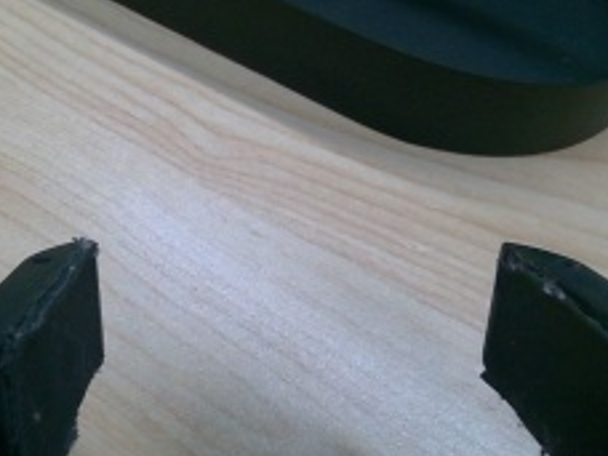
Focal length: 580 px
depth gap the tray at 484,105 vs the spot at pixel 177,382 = 0.038 m
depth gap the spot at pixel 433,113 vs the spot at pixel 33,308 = 0.100 m
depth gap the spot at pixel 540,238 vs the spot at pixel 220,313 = 0.030 m
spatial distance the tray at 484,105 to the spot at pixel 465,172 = 0.021 m
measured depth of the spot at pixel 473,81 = 0.160 m
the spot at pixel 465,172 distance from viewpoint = 0.179 m
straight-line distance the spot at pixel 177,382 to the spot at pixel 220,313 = 0.020 m
